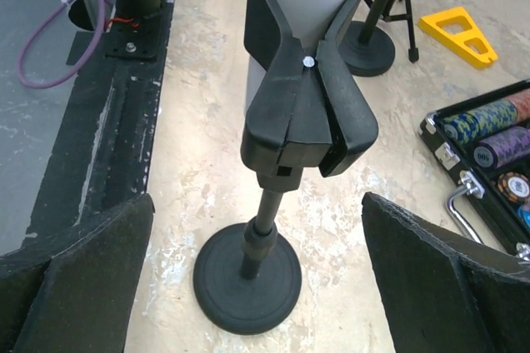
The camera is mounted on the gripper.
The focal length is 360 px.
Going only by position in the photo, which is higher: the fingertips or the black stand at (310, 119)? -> the black stand at (310, 119)
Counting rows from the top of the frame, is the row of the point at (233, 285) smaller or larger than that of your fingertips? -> larger
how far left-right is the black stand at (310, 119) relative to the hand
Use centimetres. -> 1.8 cm right
